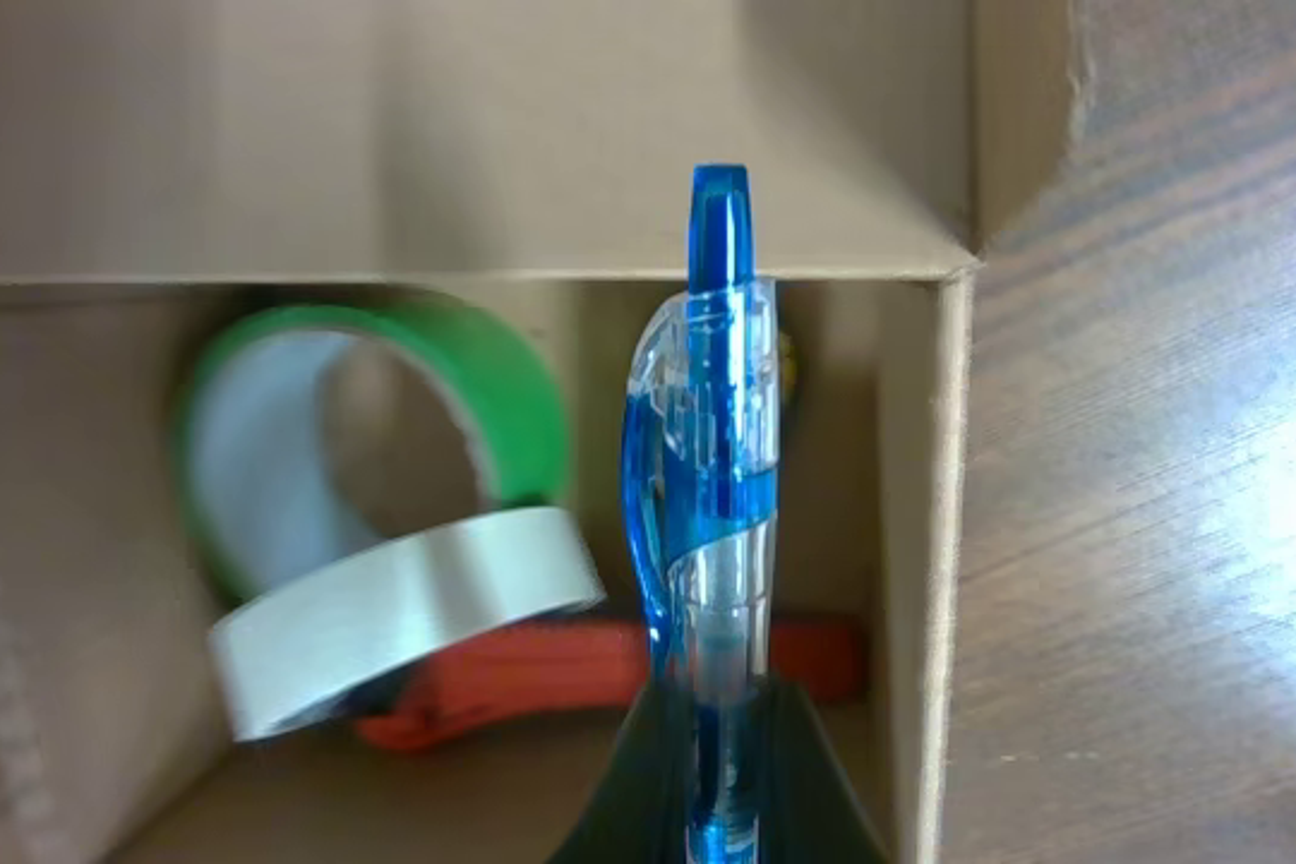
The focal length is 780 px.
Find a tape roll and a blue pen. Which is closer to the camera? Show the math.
Tape roll: pixel (361, 601), depth: about 16.2 cm
Blue pen: pixel (702, 394), depth: about 7.8 cm
Depths: 7.8 < 16.2
Answer: blue pen
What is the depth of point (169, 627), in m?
0.20
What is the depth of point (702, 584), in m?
0.08
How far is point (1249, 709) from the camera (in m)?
0.24
